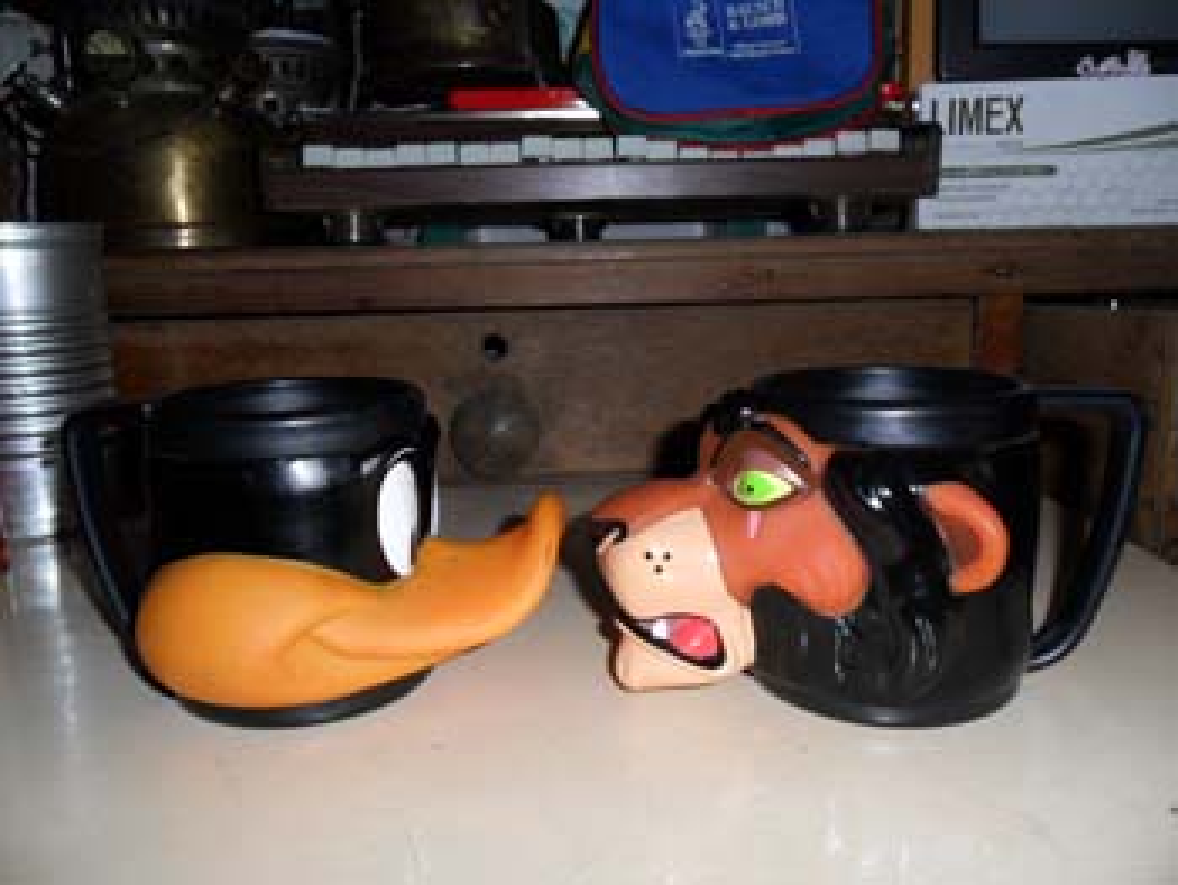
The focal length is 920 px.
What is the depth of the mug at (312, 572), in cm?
31.0
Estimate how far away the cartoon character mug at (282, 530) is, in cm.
31.0
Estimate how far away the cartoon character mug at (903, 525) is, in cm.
30.4
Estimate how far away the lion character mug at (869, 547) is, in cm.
30.4
